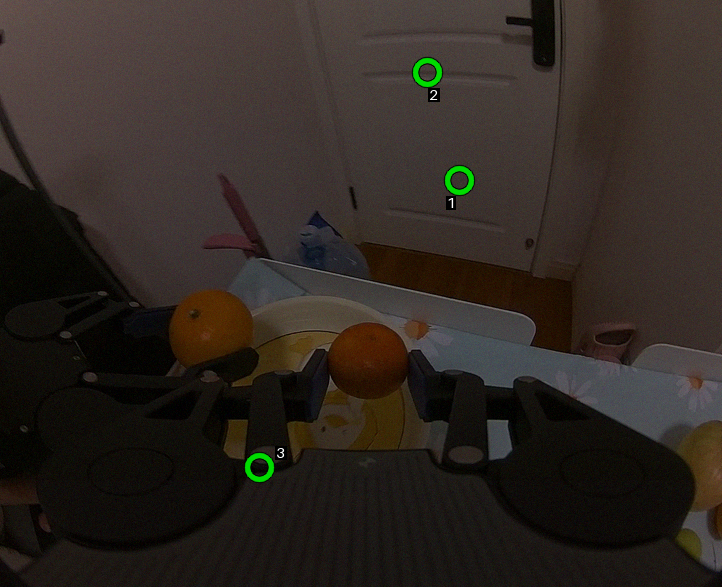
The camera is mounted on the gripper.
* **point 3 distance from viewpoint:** 53 mm
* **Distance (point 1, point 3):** 1190 mm
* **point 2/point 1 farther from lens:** point 1
